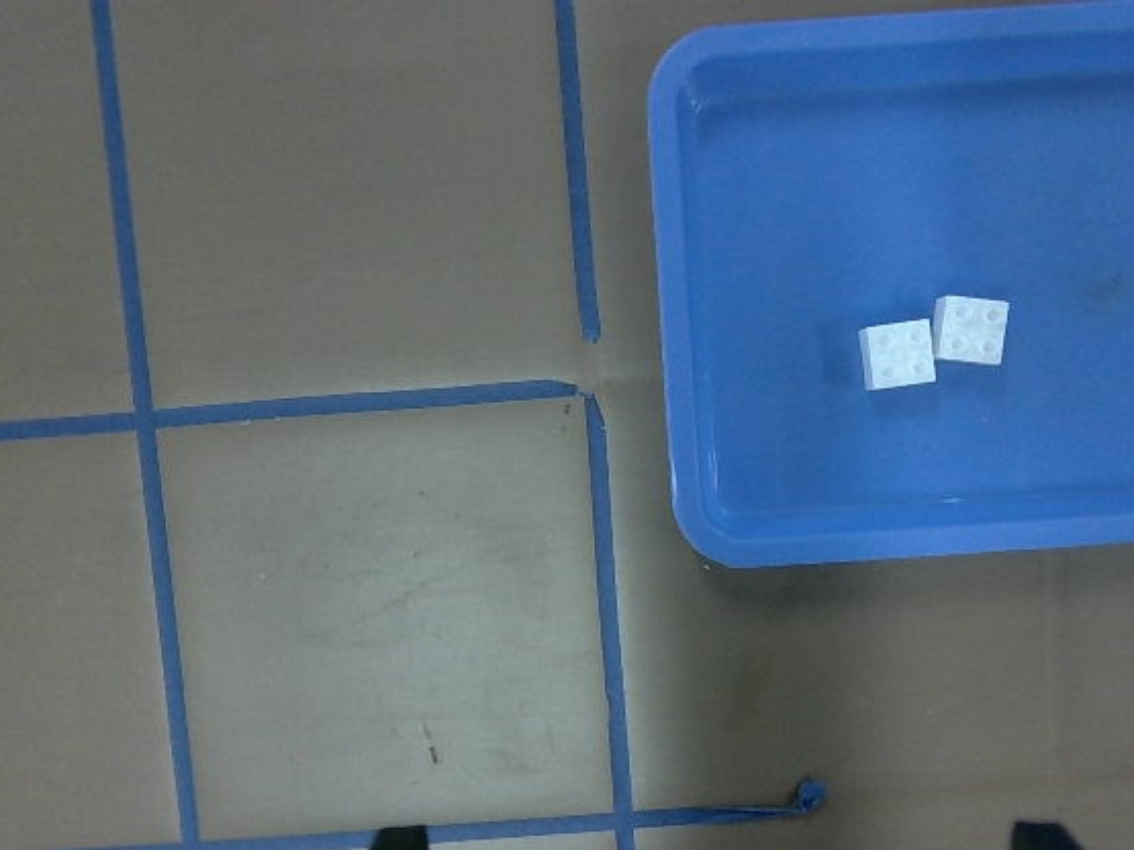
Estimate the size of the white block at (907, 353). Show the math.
Actual size ≈ 3.5 cm
Edge pixels: (863, 359), (932, 350)
Size in the image = sqrt((932 - 863)^2 + (359 - 350)^2) = 70 px
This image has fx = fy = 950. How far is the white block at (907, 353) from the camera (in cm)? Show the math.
Distance from the camera = focal length * actual size / size in the image = 950 * 3.5 / 70 = 47.5 cm
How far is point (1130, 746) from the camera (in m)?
0.522
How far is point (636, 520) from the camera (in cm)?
51.2
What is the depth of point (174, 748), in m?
0.523
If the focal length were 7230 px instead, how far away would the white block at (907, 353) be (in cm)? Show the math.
Distance from the camera = focal length * actual size / size in the image = 7230 * 3.5 / 70 = 361.5 cm
